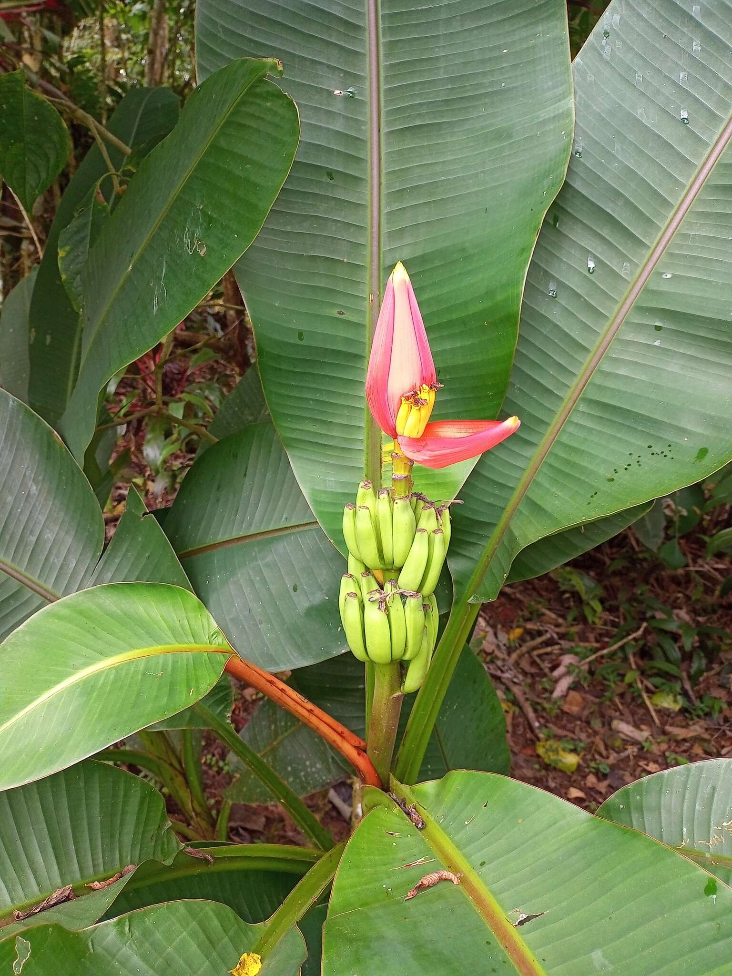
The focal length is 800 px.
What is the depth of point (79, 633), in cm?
67.6
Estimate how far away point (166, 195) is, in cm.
77.3
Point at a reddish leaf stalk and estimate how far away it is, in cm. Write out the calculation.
Pixel: (307, 716)
Edge pixels: (230, 658), (381, 781)
Size in the image = √((381 - 230)² + (781 - 658)²) = 195 px
Real size ≈ 18.4 cm
Depth = focal length × real size / size in the image = 800 × 18.4 / 195 = 75.5 cm
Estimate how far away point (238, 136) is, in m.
0.724
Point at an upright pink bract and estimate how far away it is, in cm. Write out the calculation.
Pixel: (417, 387)
Edge pixels: (390, 275), (454, 462)
Size in the image = √((454 - 390)² + (462 - 275)²) = 198 px
Real size ≈ 15.0 cm
Depth = focal length × real size / size in the image = 800 × 15.0 / 198 = 60.6 cm
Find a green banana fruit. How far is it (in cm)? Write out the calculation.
Pixel: (354, 625)
Edge pixels: (350, 594), (359, 660)
Size in the image = √((359 - 350)² + (660 - 594)²) = 67 px
Real size ≈ 5.9 cm
Depth = focal length × real size / size in the image = 800 × 5.9 / 67 = 70.4 cm
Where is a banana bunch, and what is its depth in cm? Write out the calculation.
Pixel: (393, 579)
Edge pixels: (390, 489), (403, 690)
Size in the image = √((403 - 390)² + (690 - 489)²) = 201 px
Real size ≈ 17.4 cm
Depth = focal length × real size / size in the image = 800 × 17.4 / 201 = 69.3 cm
